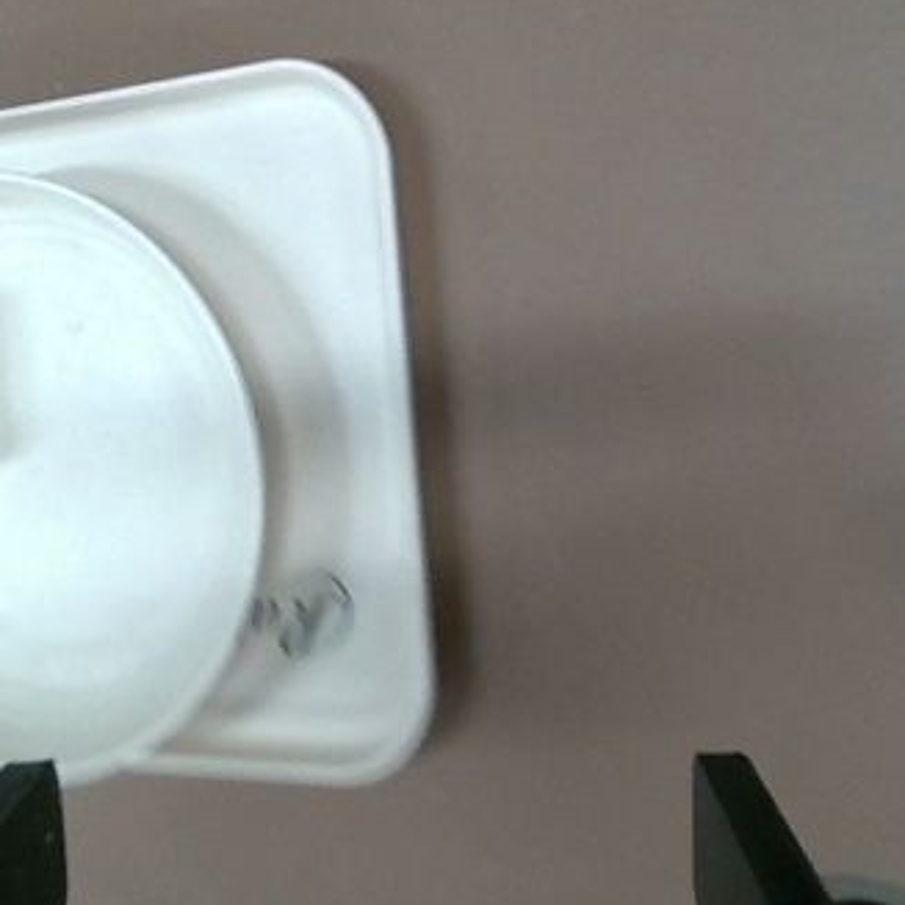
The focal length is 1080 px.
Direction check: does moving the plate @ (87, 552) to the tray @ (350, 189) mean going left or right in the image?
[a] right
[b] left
[a] right
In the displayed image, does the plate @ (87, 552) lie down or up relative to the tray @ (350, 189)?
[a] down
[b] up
[a] down
